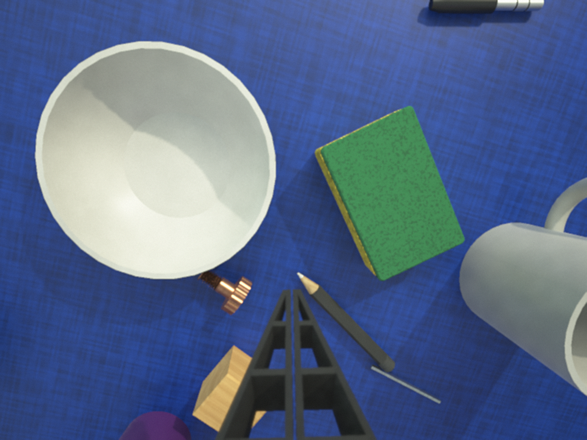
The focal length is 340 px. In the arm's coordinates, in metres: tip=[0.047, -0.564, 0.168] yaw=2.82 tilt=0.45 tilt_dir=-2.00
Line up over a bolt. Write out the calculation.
Bolt: at (227, 290)
Where the gripper would land: (281, 228)
Offset right in the image ~ -0.035 m
Offset up in the image ~ -0.035 m
Image right, in the arm's axes = (cos(yaw), sin(yaw)) = (cos(2.82), sin(2.82)) = (-0.949, 0.316)
Image up, in the arm's axes = (-sin(yaw), cos(yaw)) = (-0.316, -0.949)
Move = offset right * image right + offset up * image up = -0.035 * (-0.949, 0.316) + (-0.035) * (-0.316, -0.949) = (0.044, 0.022) m
Goal = tip + move = (0.047, -0.564) + (0.044, 0.022) = (0.091, -0.542) m
Length of the move = sqrt(0.044**2 + 0.022**2) = 0.049 m
Lined up already (within 0.02 m)? 0.049 >= 0.02, so no
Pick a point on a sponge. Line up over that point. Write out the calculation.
Sponge: at (390, 194)
Where the gripper would land: (281, 228)
Offset right in the image ~ 0.061 m
Offset up in the image ~ 0.023 m
Image right, in the arm's axes = (cos(yaw), sin(yaw)) = (cos(2.82), sin(2.82)) = (-0.949, 0.316)
Image up, in the arm's axes = (-sin(yaw), cos(yaw)) = (-0.316, -0.949)
Move = offset right * image right + offset up * image up = 0.061 * (-0.949, 0.316) + 0.023 * (-0.316, -0.949) = (-0.065, -0.003) m
Goal = tip + move = (0.047, -0.564) + (-0.065, -0.003) = (-0.018, -0.567) m
Length of the move = sqrt((-0.065)**2 + (-0.003)**2) = 0.065 m
Lined up already (within 0.02 m)? 0.065 >= 0.02, so no
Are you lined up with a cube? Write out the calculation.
Cube: at (222, 389)
Where the gripper would land: (281, 228)
Offset right in the image ~ -0.038 m
Offset up in the image ~ -0.089 m
Image right, in the arm's axes = (cos(yaw), sin(yaw)) = (cos(2.82), sin(2.82)) = (-0.949, 0.316)
Image up, in the arm's axes = (-sin(yaw), cos(yaw)) = (-0.316, -0.949)
Move = offset right * image right + offset up * image up = -0.038 * (-0.949, 0.316) + (-0.089) * (-0.316, -0.949) = (0.064, 0.072) m
Goal = tip + move = (0.047, -0.564) + (0.064, 0.072) = (0.111, -0.492) m
Length of the move = sqrt(0.064**2 + 0.072**2) = 0.096 m
Lined up (within 0.02 m)? 0.096 >= 0.02, so no
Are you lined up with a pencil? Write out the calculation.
Pencil: at (348, 324)
Where the gripper would land: (281, 228)
Offset right in the image ~ 0.043 m
Offset up in the image ~ -0.065 m
Image right, in the arm's axes = (cos(yaw), sin(yaw)) = (cos(2.82), sin(2.82)) = (-0.949, 0.316)
Image up, in the arm's axes = (-sin(yaw), cos(yaw)) = (-0.316, -0.949)
Move = offset right * image right + offset up * image up = 0.043 * (-0.949, 0.316) + (-0.065) * (-0.316, -0.949) = (-0.020, 0.075) m
Goal = tip + move = (0.047, -0.564) + (-0.020, 0.075) = (0.027, -0.489) m
Length of the move = sqrt((-0.020)**2 + 0.075**2) = 0.078 m
Lined up (within 0.02 m)? 0.078 >= 0.02, so no
